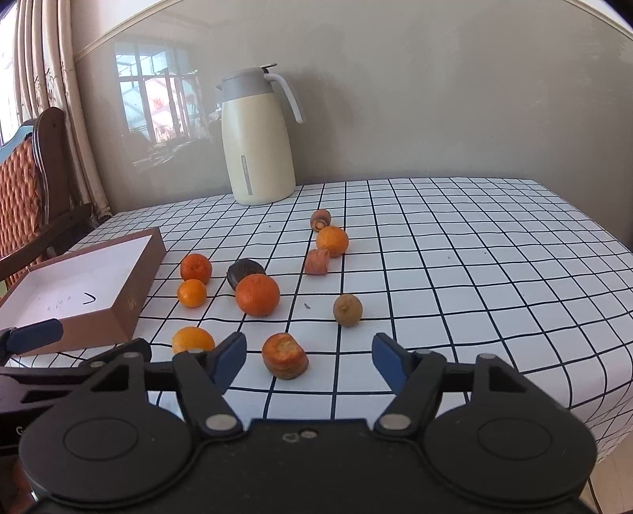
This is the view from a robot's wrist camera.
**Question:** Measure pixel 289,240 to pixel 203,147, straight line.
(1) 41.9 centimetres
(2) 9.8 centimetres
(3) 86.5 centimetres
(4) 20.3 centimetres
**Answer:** 1

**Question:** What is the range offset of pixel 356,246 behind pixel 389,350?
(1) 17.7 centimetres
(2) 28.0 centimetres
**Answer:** 2

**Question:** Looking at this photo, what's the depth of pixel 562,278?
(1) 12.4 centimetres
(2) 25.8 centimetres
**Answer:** 2

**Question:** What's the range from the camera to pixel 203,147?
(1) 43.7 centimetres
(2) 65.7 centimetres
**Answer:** 2

